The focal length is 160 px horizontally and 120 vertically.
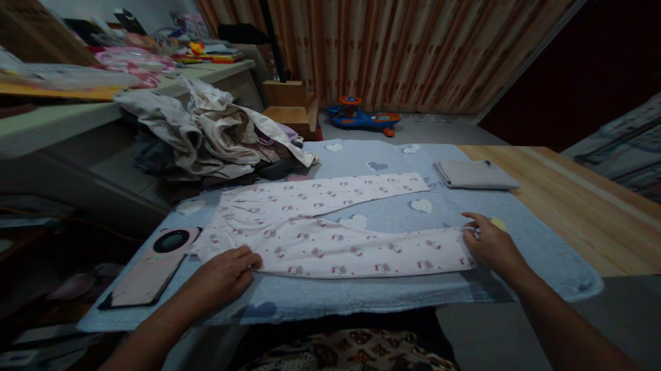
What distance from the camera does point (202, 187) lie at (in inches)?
19.02

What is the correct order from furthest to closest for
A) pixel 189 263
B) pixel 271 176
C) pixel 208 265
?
1. pixel 271 176
2. pixel 189 263
3. pixel 208 265

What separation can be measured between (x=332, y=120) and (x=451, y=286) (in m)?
2.081

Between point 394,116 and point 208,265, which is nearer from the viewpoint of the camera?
point 208,265

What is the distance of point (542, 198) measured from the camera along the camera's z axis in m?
0.431

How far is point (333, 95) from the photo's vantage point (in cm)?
177.0

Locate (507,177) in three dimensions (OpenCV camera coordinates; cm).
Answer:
(52.6, -3.0, 44.1)

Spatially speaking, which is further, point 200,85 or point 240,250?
point 200,85

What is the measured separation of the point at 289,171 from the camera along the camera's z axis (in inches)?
21.27

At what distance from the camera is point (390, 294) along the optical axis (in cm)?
29.8

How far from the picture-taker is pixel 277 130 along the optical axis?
457mm

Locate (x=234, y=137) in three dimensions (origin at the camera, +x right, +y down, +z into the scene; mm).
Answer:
(-269, -180, 484)

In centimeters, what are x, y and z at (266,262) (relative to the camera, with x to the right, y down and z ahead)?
(-12.3, 19.9, 34.0)

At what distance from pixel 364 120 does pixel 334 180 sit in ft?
5.277

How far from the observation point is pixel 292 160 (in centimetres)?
52.1

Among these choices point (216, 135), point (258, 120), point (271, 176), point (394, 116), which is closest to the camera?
point (216, 135)

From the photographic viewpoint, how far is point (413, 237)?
1.146 ft

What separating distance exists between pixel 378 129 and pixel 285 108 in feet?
4.098

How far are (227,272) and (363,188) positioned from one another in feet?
1.246

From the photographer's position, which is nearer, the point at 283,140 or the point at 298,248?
the point at 298,248

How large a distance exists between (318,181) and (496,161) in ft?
2.177

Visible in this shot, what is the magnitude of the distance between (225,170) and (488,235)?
621 millimetres

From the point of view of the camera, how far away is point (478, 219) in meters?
0.305
